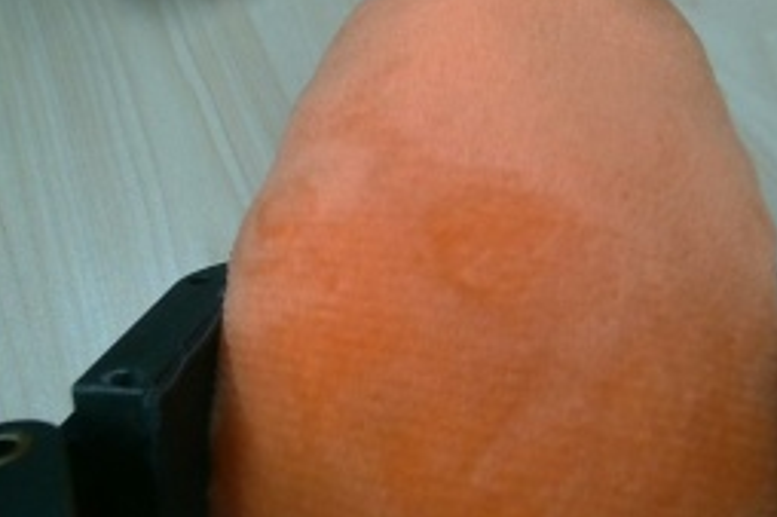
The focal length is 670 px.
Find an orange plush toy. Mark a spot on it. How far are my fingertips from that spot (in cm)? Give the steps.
Where the fingertips would meet: pixel (476, 301), depth ≈ 11.2 cm
Orange plush toy: pixel (503, 411), depth ≈ 6.0 cm
Ahead = object depth − fingertip depth = 6.0 − 11.2 = -5.2 cm
Right of the fingertips ≈ -0.2 cm
Down from the fingertips ≈ 0.6 cm
Straight-line distance = √(ahead² + right² + down²) = √((-5.2)² + (-0.2)² + 0.6²) = 5.2 cm
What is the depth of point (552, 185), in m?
0.062
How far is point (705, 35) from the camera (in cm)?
20.8
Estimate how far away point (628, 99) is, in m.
0.069
